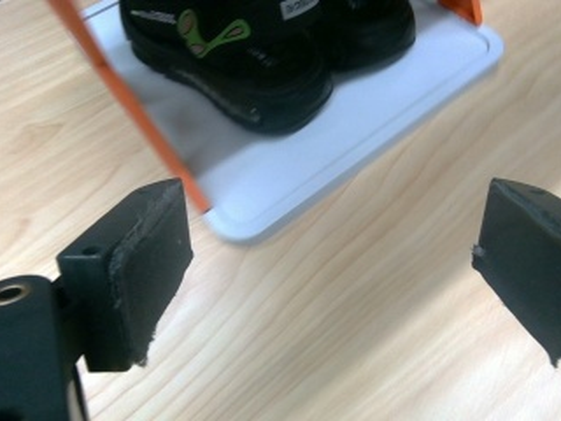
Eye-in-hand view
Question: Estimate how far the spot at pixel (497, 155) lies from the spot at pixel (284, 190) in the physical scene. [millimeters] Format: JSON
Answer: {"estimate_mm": 137}

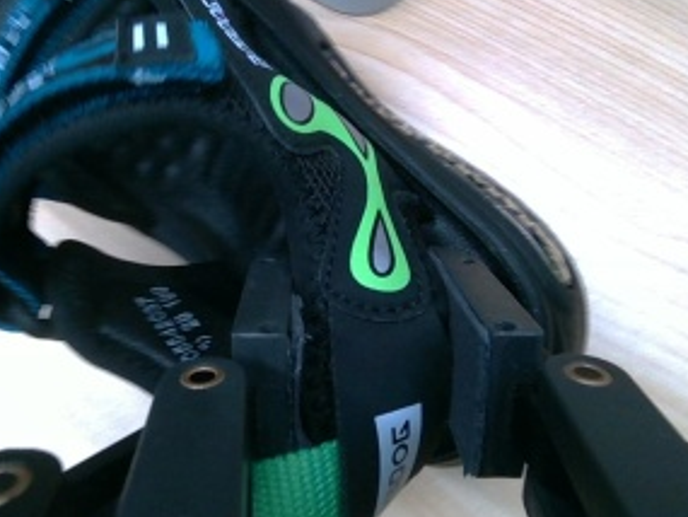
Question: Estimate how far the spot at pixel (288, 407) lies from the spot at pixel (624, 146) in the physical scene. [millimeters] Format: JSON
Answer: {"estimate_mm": 163}

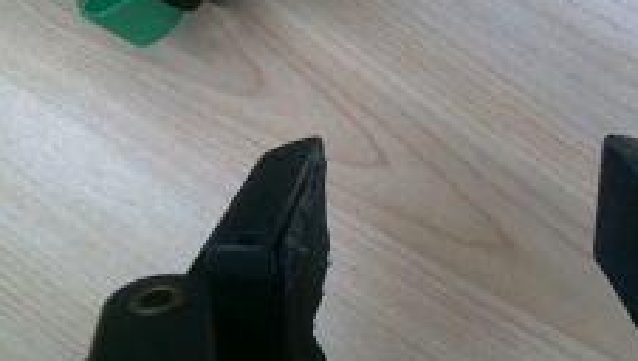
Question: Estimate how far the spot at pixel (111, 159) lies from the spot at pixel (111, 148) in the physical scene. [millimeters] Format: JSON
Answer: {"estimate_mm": 3}

